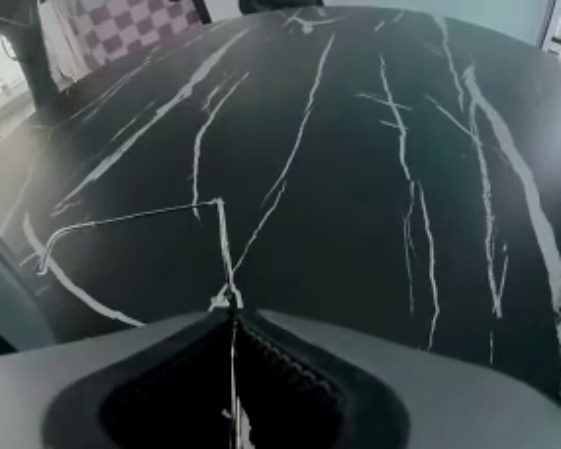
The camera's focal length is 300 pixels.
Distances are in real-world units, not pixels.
Could you work out the distance between the spot at pixel (206, 273) and the spot at pixel (328, 130)? No need to be exact. Say it as you would aloud.
one hundred fifty-two millimetres
Measure how far the spot at pixel (14, 112) and the spot at pixel (242, 238) are from each other. No need to be exact. Say it as you would aloud.
two thousand nine hundred eighteen millimetres
Let me know the depth of the spot at pixel (14, 112). No need to be exact. Say it as you would aloud.
one thousand eight hundred three millimetres
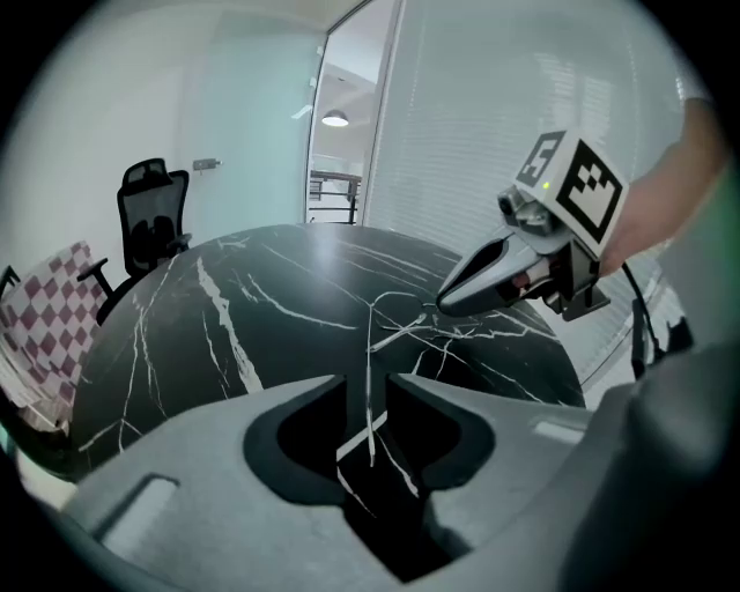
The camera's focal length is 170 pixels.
Could you work out the distance between the spot at pixel (516, 271) and the spot at pixel (407, 246)? No need to be exact. Say it as you would aloud.
three hundred ninety-five millimetres
Measure how far the spot at pixel (359, 204) and the spot at pixel (472, 342) are from each other. No need to be exact. Say it as you would aloud.
eight hundred eighty millimetres
Let me know the depth of the spot at pixel (520, 224). No need to be exact. Say it as you would aloud.
one hundred twenty-five millimetres
